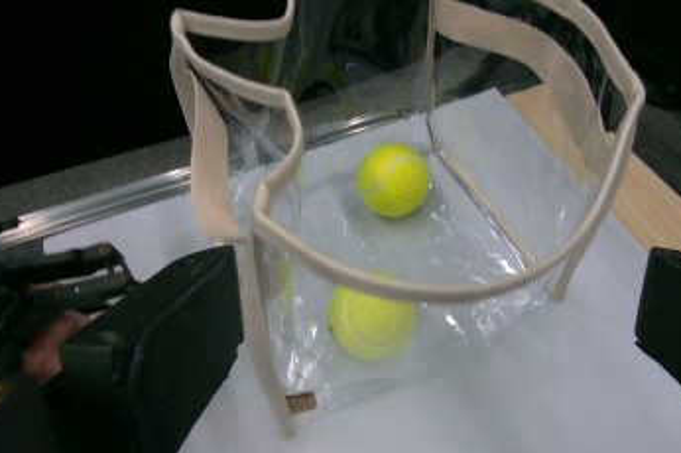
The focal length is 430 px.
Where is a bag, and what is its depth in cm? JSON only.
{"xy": [491, 83], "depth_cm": 52.2}
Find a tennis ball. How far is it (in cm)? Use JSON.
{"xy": [392, 172], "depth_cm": 37.7}
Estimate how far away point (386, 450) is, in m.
0.302
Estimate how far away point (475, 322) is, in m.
0.355
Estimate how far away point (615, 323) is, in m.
0.352
